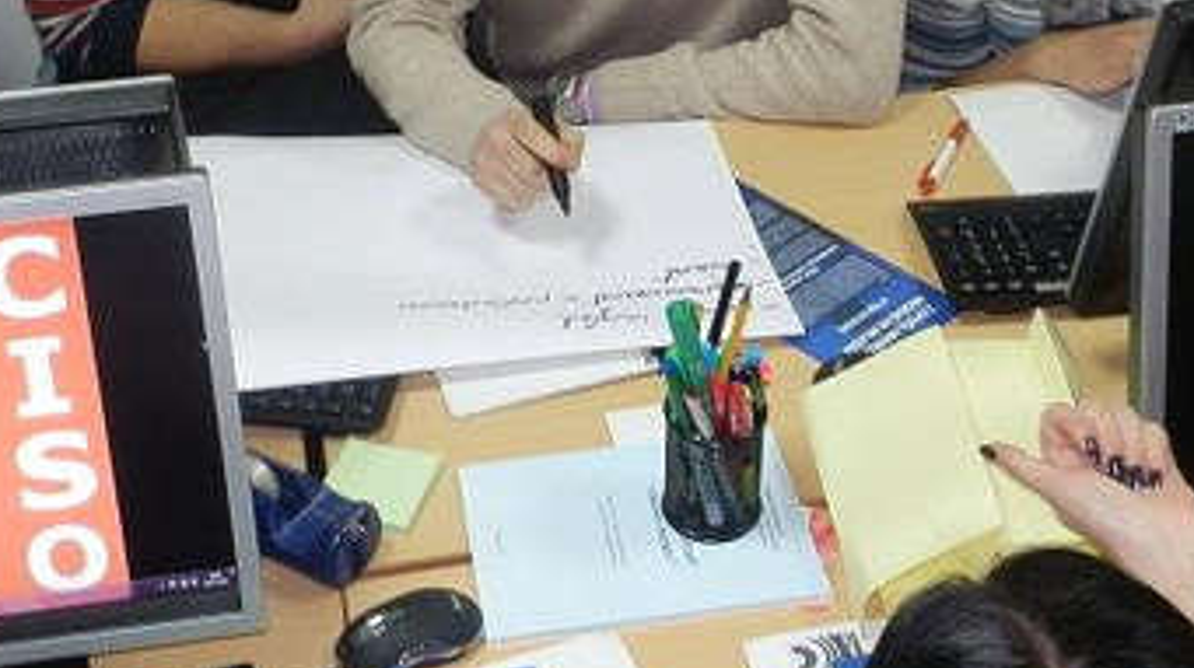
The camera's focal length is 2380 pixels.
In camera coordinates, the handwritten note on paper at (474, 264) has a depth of 170 cm.
